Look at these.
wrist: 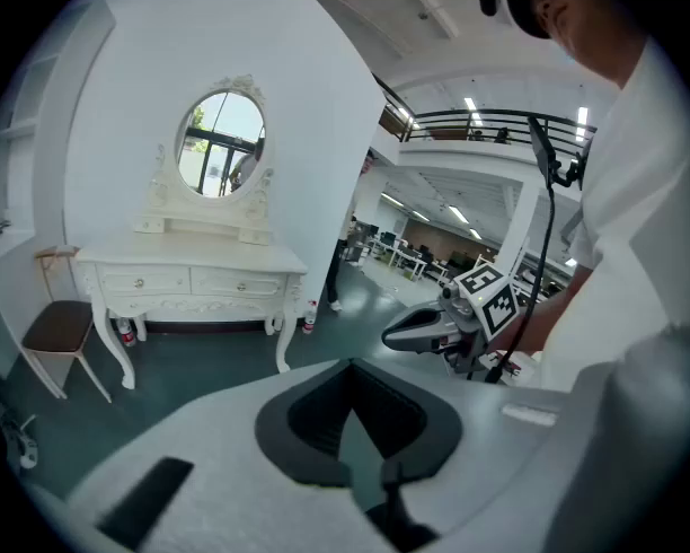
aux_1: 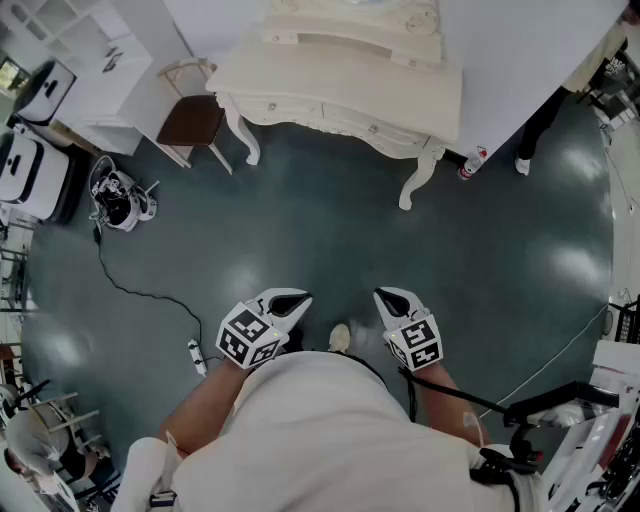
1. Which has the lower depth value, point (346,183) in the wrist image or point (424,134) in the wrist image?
point (346,183) in the wrist image
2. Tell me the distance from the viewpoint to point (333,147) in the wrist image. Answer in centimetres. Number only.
101
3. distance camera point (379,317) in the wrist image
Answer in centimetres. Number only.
236
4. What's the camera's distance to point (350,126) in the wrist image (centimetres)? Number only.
99
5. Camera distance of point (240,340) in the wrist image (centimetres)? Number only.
118
